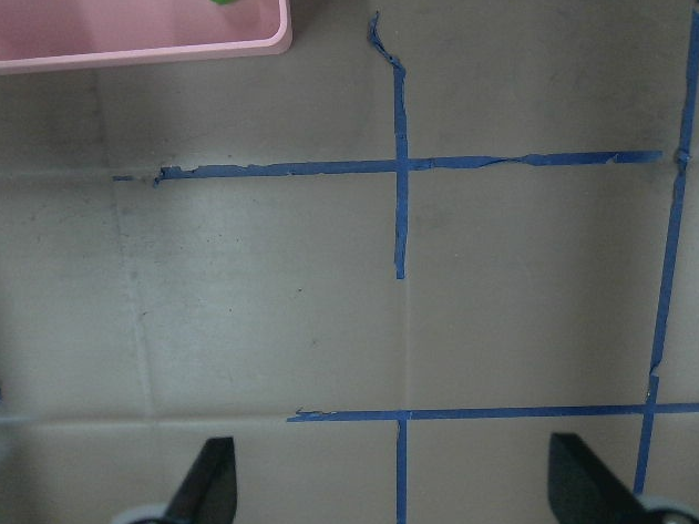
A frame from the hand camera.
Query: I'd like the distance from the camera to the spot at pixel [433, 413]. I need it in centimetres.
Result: Approximately 50.1 centimetres.
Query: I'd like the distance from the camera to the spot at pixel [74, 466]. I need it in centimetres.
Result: Approximately 52.3 centimetres.
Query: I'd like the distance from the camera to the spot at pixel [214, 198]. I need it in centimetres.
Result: Approximately 45.3 centimetres.
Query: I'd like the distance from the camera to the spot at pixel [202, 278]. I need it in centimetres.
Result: Approximately 47.1 centimetres.
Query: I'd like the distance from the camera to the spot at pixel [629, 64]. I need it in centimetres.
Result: Approximately 42.0 centimetres.
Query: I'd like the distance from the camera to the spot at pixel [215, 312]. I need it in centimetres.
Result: Approximately 47.9 centimetres.
